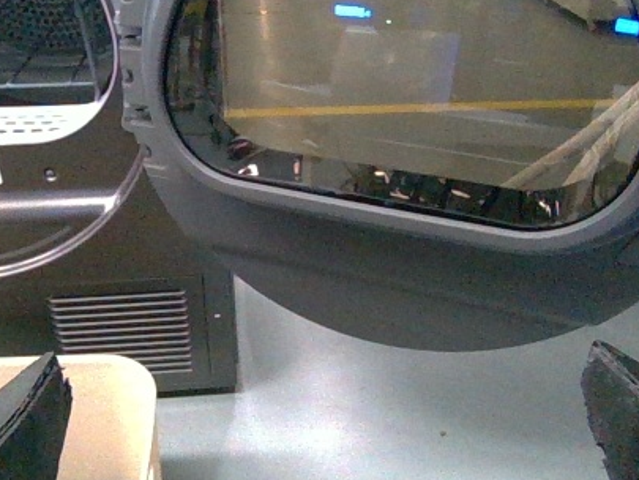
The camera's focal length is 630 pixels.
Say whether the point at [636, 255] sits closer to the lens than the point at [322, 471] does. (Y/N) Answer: Y
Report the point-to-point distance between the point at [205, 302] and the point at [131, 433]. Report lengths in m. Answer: roughly 0.191 m
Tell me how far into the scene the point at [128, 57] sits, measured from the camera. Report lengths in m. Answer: About 0.473 m.
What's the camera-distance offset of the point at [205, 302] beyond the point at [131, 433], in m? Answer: By about 0.149 m.
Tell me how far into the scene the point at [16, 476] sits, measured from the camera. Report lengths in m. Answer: The point at [16, 476] sits about 0.079 m away.
